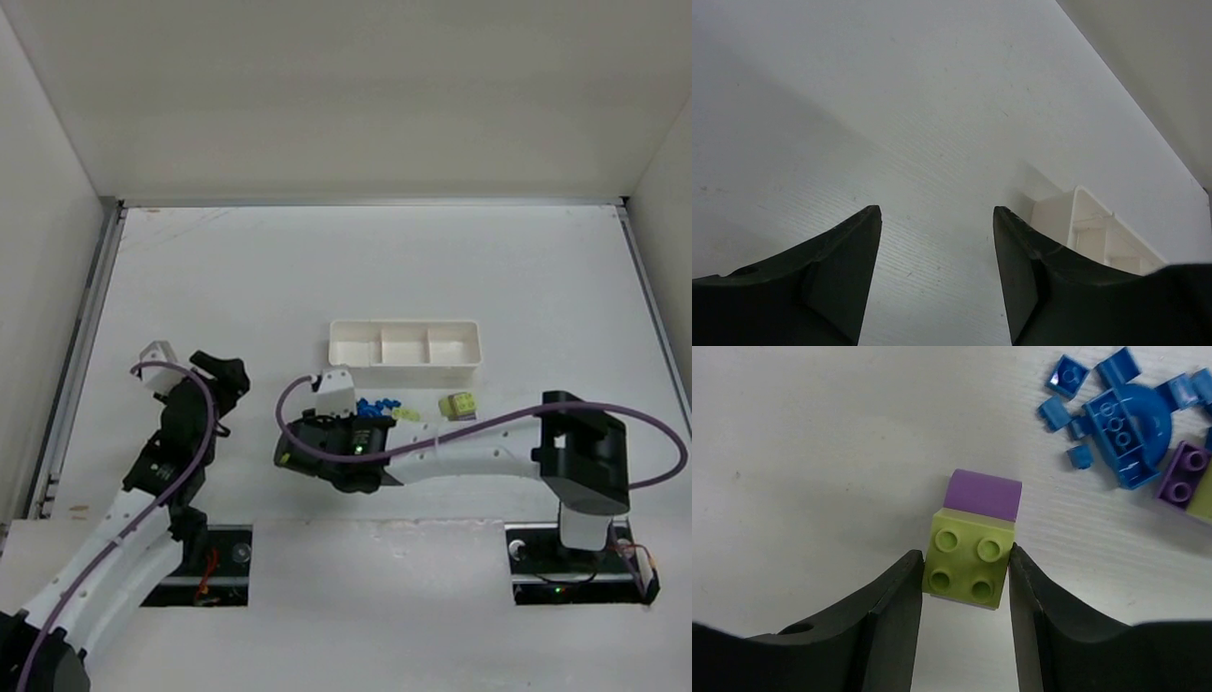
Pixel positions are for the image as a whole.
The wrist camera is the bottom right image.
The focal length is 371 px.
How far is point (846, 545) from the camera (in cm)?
20.5
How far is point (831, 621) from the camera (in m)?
0.077
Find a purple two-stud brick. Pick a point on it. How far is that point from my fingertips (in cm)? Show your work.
Where the fingertips would meet: pixel (966, 556), depth ~ 14.9 cm
Purple two-stud brick: pixel (1184, 475), depth ~ 17.7 cm
Ahead = object depth - fingertip depth = 17.7 - 14.9 = 2.8 cm
Right of the fingertips ~ 10.4 cm
Down from the fingertips ~ -3.5 cm
Straight-line distance = sqrt(ahead**2 + right**2 + down**2) = sqrt(2.8**2 + 10.4**2 + (-3.5)**2) = 11.3 cm
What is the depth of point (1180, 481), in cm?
17.8
